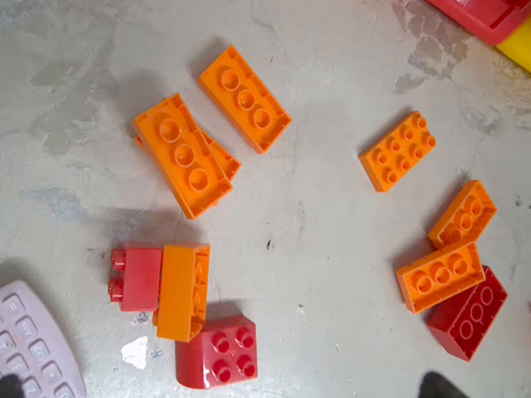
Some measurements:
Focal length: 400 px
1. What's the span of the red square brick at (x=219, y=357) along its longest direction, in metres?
0.051 m.
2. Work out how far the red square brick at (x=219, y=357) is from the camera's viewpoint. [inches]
9.5 in.
